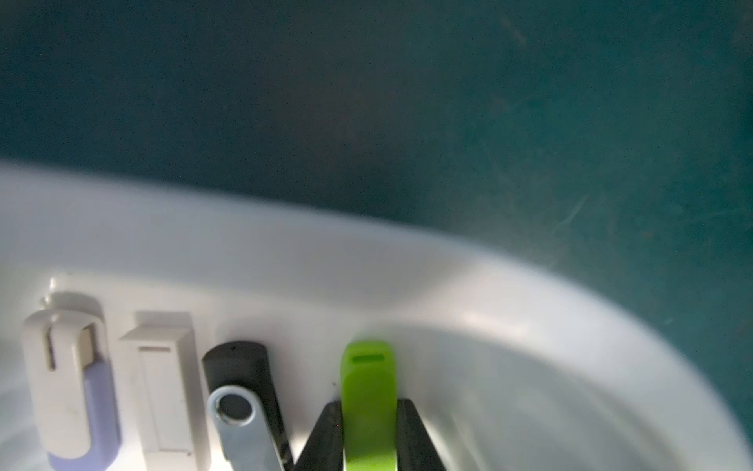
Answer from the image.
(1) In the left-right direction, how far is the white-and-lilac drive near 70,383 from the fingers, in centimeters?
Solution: 10.5 cm to the left
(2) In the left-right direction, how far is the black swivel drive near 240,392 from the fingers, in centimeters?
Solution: 4.4 cm to the left
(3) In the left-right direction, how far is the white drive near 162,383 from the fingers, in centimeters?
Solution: 7.2 cm to the left
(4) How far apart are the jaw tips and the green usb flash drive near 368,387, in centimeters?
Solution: About 1.6 cm
